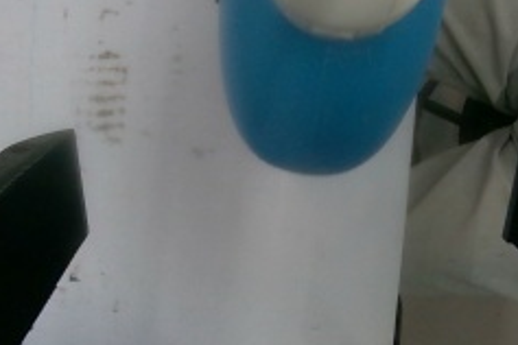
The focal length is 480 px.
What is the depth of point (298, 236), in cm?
36.9
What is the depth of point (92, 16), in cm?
37.0
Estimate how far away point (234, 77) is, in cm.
11.7
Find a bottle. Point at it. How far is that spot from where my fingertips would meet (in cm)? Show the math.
Where the fingertips would meet: pixel (287, 167), depth: about 11.4 cm
Bottle: pixel (331, 92), depth: about 10.4 cm
Forward = object depth - fingertip depth = 10.4 - 11.4 = -1.0 cm
Right of the fingertips: about 0.9 cm
Down from the fingertips: about -1.7 cm
Straight-line distance = sqrt(forward^2 + right^2 + down^2) = sqrt((-1.0)^2 + 0.9^2 + (-1.7)^2) = 2.2 cm
